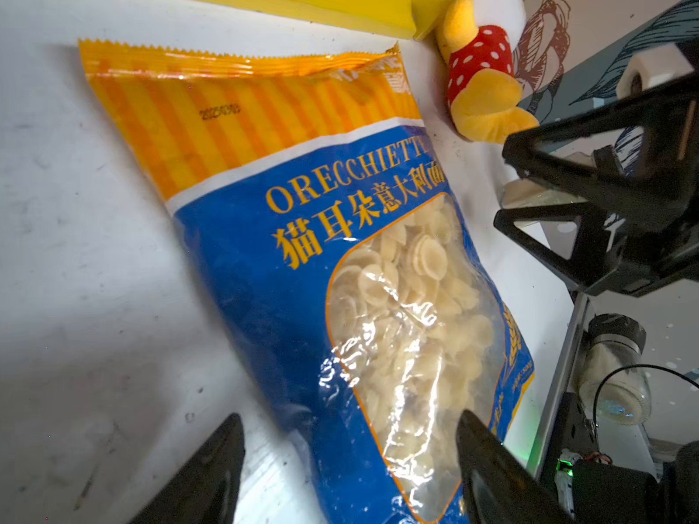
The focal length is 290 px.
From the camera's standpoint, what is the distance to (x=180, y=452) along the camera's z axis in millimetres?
112

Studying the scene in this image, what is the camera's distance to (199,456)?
0.075m

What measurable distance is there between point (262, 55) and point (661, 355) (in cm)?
65.1

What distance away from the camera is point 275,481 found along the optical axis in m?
0.131

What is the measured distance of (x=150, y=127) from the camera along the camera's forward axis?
0.111 m

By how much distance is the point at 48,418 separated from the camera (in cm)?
9.3

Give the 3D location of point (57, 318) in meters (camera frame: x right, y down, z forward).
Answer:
(-0.097, 0.018, 0.098)

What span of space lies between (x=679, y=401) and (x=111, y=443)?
710 mm

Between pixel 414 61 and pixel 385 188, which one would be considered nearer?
pixel 385 188

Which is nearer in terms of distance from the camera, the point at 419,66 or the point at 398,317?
the point at 398,317

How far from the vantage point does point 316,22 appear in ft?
0.680

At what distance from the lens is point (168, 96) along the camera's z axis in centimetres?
11.6

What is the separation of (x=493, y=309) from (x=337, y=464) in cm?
11.8

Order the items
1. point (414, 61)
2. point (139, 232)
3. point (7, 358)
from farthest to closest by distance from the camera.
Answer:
point (414, 61), point (139, 232), point (7, 358)

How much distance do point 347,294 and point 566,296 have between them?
431 millimetres

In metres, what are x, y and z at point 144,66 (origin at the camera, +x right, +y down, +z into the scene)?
(-0.082, -0.073, 0.115)

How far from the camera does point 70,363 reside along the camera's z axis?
3.86 inches
